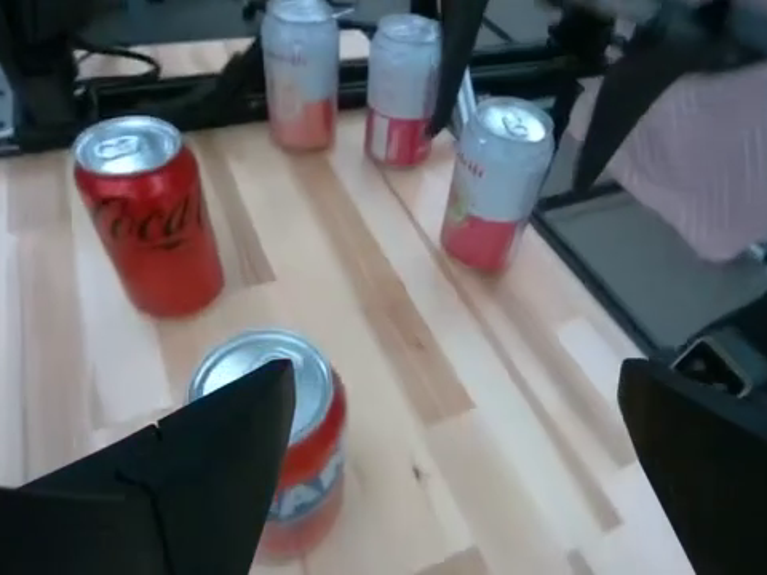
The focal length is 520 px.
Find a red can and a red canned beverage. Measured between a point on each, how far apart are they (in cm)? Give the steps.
Red can: at (307, 494), depth ≈ 21.7 cm
Red canned beverage: at (138, 173), depth ≈ 28.1 cm
Offset in the image plane ≈ 18.4 cm
Depth offset = 28.1 - 21.7 = 6.4 cm
Total distance = √(offset in the image plane² + depth offset²) = √(18.4² + 6.4²) = 19.5 cm
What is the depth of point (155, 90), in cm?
51.1
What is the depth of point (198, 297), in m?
0.360
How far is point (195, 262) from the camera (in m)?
0.338
